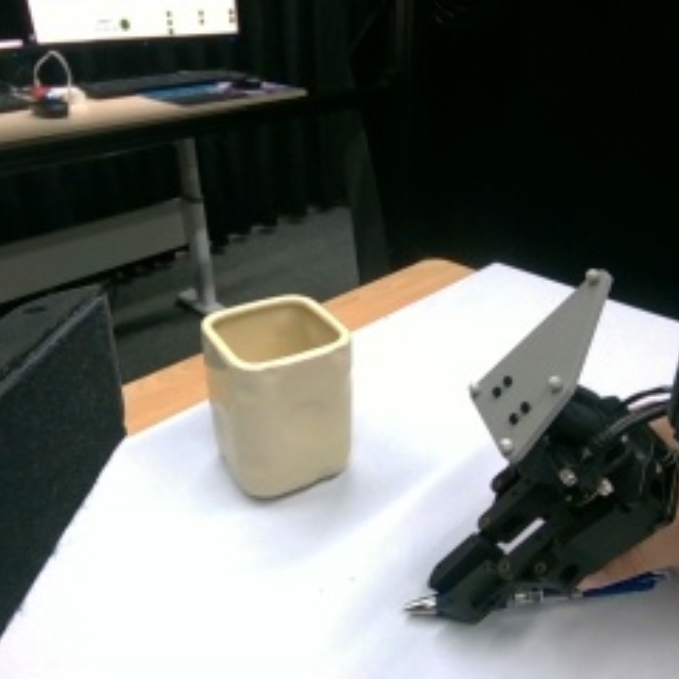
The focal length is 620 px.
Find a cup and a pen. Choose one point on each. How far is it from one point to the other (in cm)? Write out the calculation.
Cup: pixel (273, 340), depth ≈ 43.7 cm
Pen: pixel (422, 606), depth ≈ 33.2 cm
Offset in the image plane ≈ 17.2 cm
Depth offset = 43.7 − 33.2 = 10.5 cm
Distance = √(offset in the image plane² + depth offset²) = √(17.2² + 10.5²) = 20.2 cm
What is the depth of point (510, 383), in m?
0.279
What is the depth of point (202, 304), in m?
2.016
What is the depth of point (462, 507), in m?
0.402
